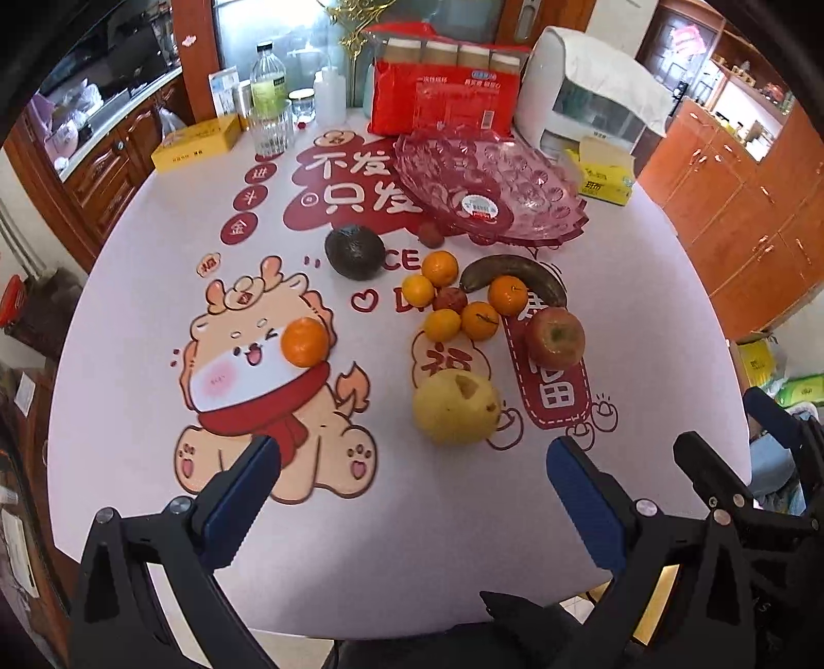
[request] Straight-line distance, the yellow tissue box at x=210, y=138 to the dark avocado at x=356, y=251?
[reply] Just about 453 millimeters.
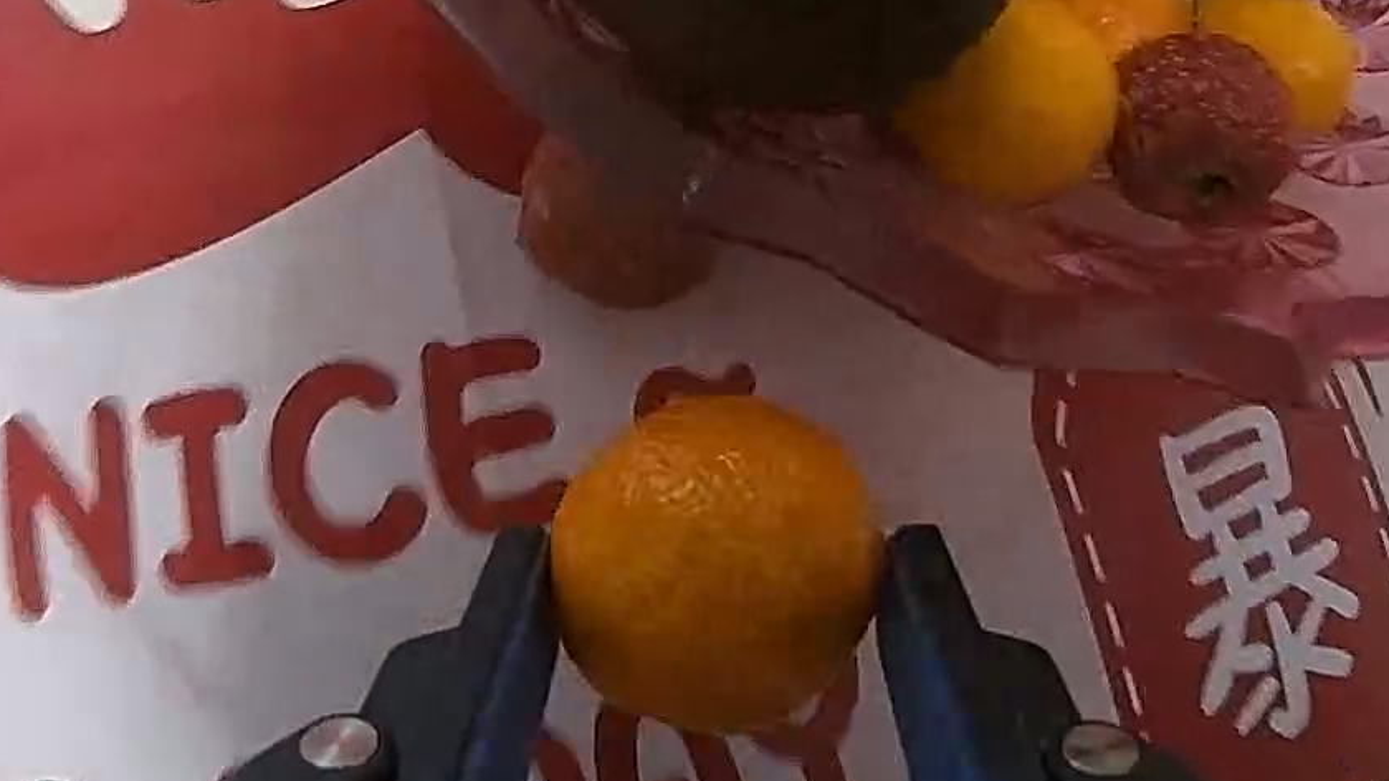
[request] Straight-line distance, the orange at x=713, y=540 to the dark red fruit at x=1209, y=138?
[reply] Just about 99 millimeters.
